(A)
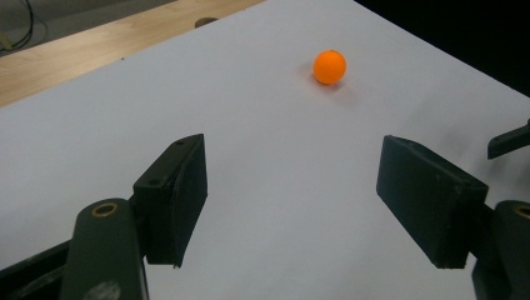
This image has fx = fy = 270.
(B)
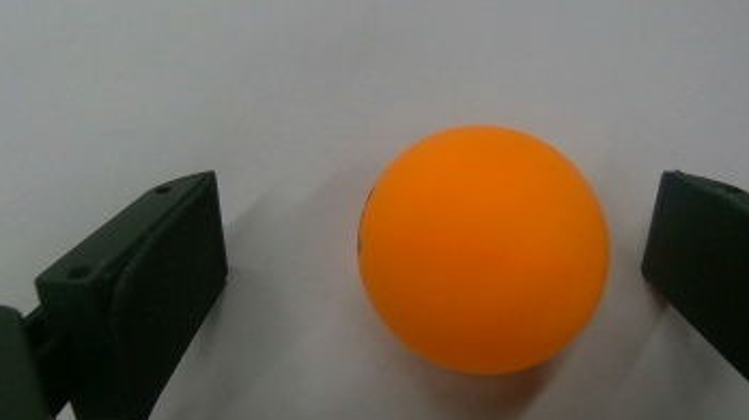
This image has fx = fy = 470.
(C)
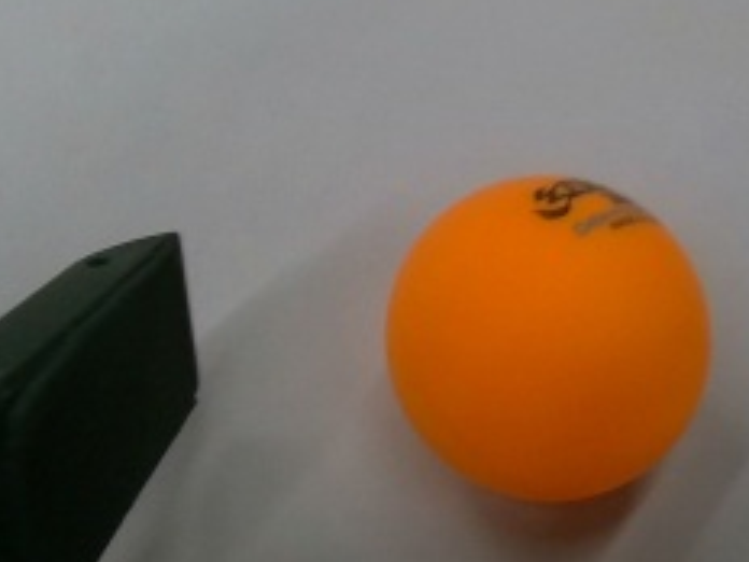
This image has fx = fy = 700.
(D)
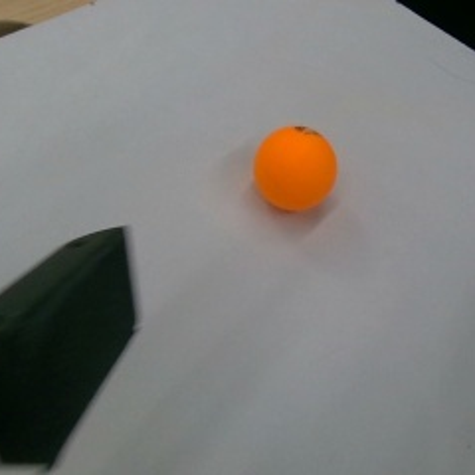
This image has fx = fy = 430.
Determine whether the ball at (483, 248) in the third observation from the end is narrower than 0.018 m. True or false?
False
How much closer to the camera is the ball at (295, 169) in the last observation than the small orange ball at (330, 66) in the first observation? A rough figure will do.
0.13 m
